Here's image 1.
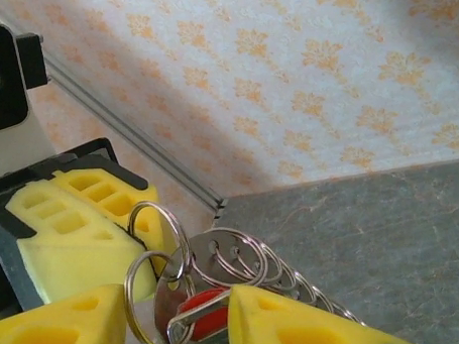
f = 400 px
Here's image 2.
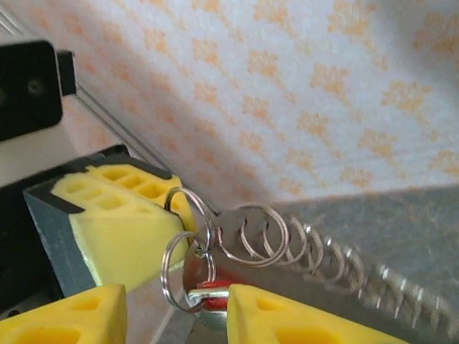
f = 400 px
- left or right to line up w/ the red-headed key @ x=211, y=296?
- Right
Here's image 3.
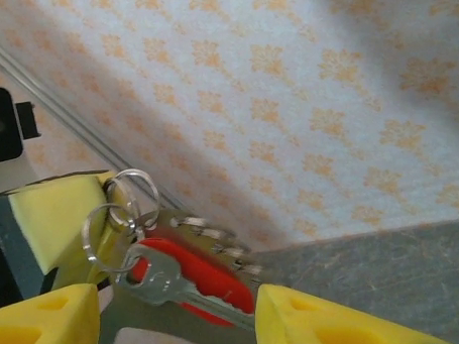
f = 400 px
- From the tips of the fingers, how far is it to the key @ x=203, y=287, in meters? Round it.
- ~0.03 meters
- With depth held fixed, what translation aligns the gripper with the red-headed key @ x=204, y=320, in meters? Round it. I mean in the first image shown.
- Right 0.01 meters / down 0.01 meters
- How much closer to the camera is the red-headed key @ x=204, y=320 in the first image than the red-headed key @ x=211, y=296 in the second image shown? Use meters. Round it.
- 0.03 meters
